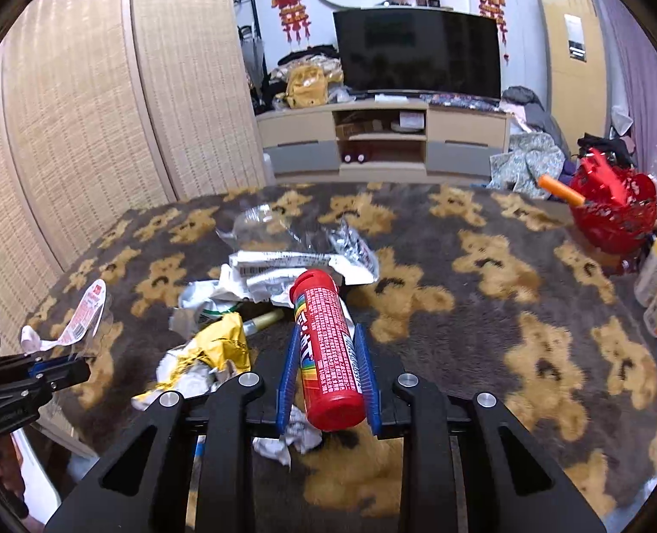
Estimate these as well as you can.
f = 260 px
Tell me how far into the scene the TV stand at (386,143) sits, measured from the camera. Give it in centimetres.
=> 142 cm
